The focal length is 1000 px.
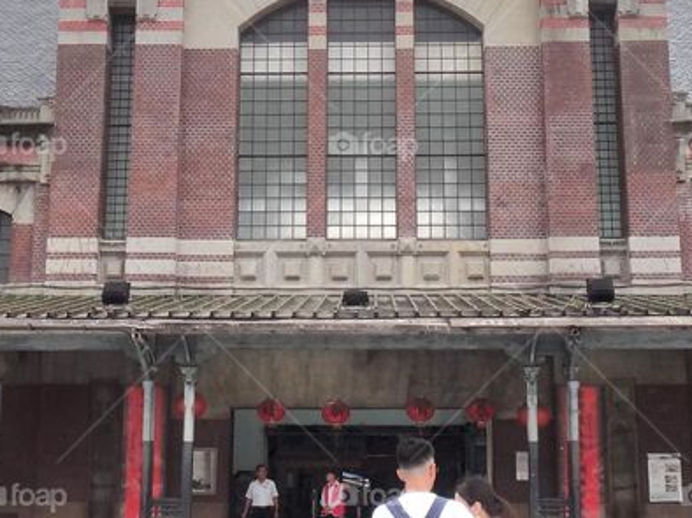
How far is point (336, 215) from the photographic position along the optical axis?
65.6 feet

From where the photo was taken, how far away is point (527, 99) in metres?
20.1

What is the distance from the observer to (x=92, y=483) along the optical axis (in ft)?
63.7

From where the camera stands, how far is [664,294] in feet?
62.1

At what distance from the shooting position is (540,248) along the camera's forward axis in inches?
765

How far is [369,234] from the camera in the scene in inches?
781

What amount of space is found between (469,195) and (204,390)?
21.4 feet

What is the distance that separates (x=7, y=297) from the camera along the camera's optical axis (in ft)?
60.0

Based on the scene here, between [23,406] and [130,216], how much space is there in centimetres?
439

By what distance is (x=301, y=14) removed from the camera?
2099 cm

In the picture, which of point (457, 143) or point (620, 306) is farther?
point (457, 143)

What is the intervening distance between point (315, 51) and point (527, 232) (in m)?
5.71

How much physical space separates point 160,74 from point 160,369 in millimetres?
5993

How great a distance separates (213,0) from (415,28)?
424 centimetres

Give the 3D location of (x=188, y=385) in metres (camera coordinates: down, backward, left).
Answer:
(2.07, -16.36, 2.59)

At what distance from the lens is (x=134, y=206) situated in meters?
19.5

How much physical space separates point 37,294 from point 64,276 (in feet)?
2.32

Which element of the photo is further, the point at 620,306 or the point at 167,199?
the point at 167,199

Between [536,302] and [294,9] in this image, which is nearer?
[536,302]

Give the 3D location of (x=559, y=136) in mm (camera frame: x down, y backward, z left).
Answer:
(-2423, -19562, -4182)

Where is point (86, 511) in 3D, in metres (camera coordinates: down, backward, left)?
(4.91, -19.37, 5.04)
